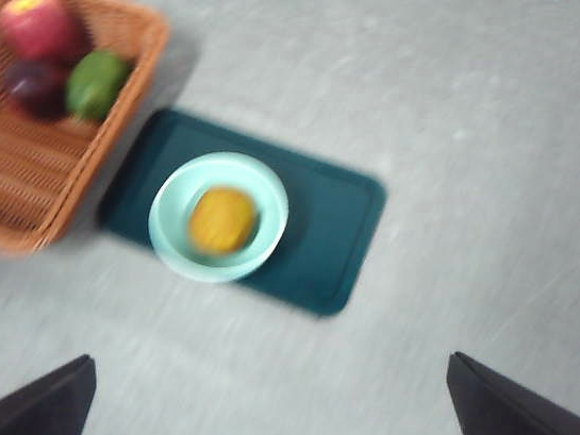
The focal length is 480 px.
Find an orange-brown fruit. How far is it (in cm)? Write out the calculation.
Pixel: (221, 220)
Edge pixels: (210, 255), (234, 189)
Size in pixels = √((234 − 210)² + (255 − 189)²) = 70 px
Real size ≈ 6.6 cm
Depth = focal length × real size ÷ size in pixels = 480 × 6.6 ÷ 70 = 45.3 cm
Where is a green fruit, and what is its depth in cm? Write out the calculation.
Pixel: (95, 84)
Edge pixels: (75, 116), (112, 52)
Size in pixels = √((112 − 75)² + (116 − 52)²) = 74 px
Real size ≈ 7.4 cm
Depth = focal length × real size ÷ size in pixels = 480 × 7.4 ÷ 74 = 48.0 cm
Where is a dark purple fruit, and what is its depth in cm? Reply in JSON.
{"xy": [34, 86], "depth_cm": 47.2}
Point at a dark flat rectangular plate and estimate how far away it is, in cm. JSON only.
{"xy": [332, 228], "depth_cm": 48.3}
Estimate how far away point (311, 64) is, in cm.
55.3
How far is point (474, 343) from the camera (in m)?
0.446
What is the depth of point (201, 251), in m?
0.454
